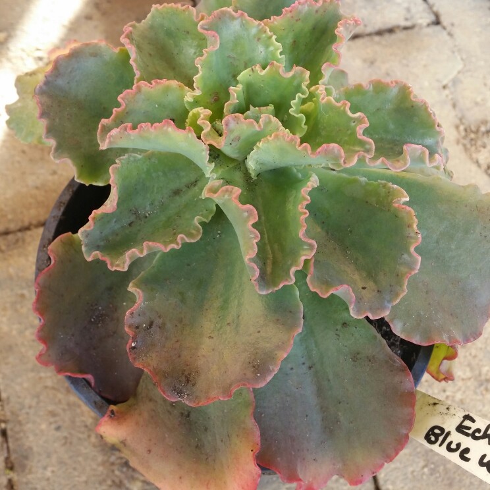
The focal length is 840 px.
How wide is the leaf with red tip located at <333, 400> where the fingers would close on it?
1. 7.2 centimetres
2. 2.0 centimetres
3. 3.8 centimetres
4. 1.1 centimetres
1

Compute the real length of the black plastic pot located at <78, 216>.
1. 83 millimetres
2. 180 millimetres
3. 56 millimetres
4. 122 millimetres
2

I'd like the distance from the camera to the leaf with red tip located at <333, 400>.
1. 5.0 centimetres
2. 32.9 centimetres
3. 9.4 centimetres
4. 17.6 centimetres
2

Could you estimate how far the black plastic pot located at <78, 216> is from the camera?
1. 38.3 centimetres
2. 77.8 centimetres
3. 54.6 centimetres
1

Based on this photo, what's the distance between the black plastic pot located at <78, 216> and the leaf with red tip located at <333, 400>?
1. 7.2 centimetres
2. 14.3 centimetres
2

